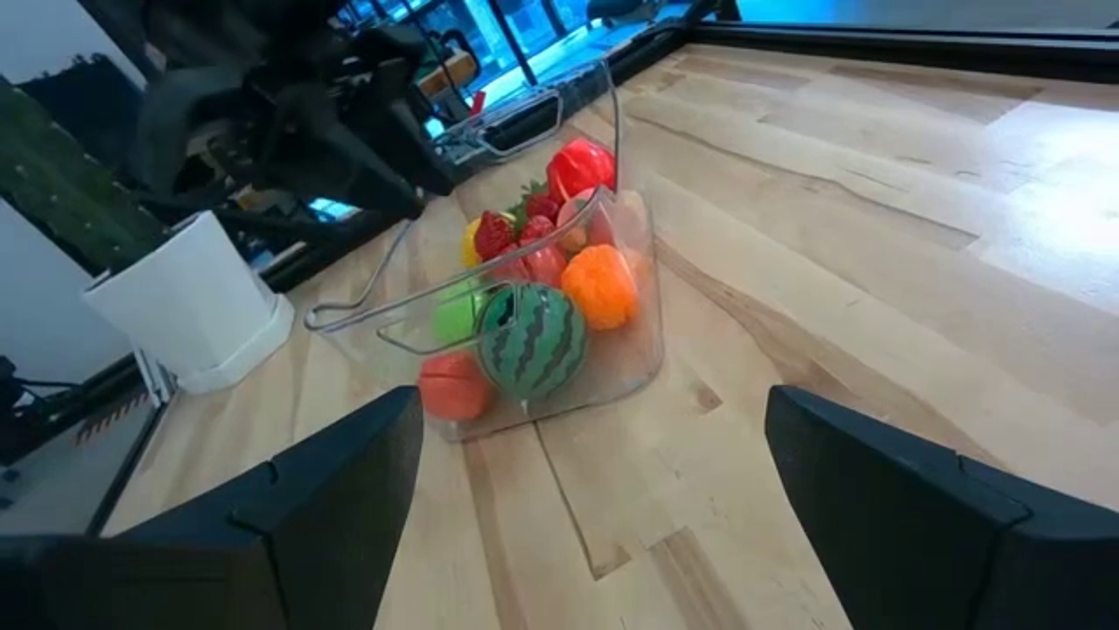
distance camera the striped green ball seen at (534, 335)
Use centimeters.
That's 28.7 cm.

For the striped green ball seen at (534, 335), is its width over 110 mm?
no

